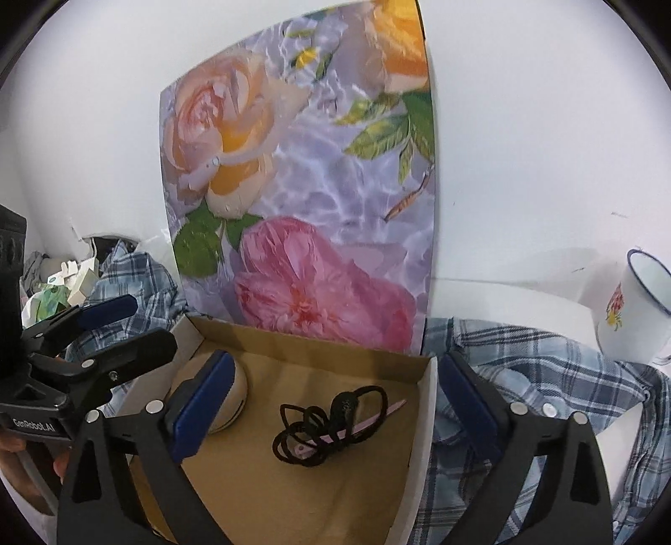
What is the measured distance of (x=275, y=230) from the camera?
0.206m

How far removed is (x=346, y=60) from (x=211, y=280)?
9.88 inches

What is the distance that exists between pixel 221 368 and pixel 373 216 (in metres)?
0.132

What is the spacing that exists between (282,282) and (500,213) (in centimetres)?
22.9

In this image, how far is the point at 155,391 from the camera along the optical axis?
19.0 cm

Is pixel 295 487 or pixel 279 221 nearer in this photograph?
pixel 295 487

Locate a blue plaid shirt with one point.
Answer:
[524, 360]

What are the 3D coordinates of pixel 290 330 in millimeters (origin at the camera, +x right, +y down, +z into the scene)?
(-42, 48, 243)

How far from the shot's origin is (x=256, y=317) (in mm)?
257

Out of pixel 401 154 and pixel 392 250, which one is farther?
pixel 392 250

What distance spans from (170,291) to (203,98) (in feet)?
0.844

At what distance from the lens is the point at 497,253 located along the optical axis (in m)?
0.248

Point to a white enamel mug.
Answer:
[628, 310]

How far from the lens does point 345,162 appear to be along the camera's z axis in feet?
0.533

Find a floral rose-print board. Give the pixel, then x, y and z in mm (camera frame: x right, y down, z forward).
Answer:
(302, 188), at (-24, -68, 182)

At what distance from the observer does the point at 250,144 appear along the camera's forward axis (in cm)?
18.3

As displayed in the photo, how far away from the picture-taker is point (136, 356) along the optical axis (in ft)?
0.279

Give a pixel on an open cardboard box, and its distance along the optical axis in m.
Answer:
(318, 349), 0.187 m

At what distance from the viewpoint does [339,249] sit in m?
0.190

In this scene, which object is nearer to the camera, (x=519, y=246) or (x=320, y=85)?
(x=320, y=85)

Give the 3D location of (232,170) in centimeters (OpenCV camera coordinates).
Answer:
(-9.1, -9.7, 20.0)
